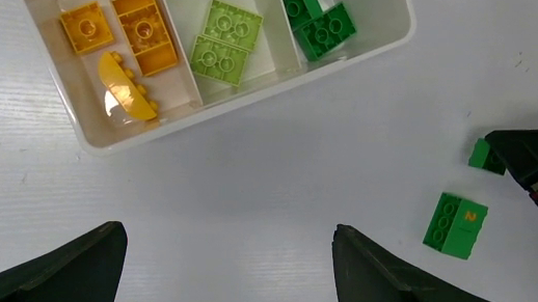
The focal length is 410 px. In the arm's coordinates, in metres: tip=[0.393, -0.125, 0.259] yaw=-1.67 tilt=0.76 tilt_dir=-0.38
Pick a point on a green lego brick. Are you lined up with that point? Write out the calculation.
Green lego brick: pixel (457, 222)
Spot straight below the gripper: (168, 164)
Error right in the picture ≈ 0.304 m
Error up in the picture ≈ -0.067 m
Picture right, in the arm's axes = (cos(yaw), sin(yaw)) = (cos(-1.67), sin(-1.67)) = (-0.099, -0.995)
Picture up, in the arm's axes = (-sin(yaw), cos(yaw)) = (0.995, -0.099)
Move = error right · picture right + error up · picture up = 0.304 · (-0.099, -0.995) + (-0.067) · (0.995, -0.099) = (-0.097, -0.296) m
Target = tip + move = (0.393, -0.125) + (-0.097, -0.296) = (0.296, -0.421) m
Length of the move = √((-0.097)² + (-0.296)²) = 0.311 m
Lined up (within 0.02 m)? 0.311 ≥ 0.02, so no
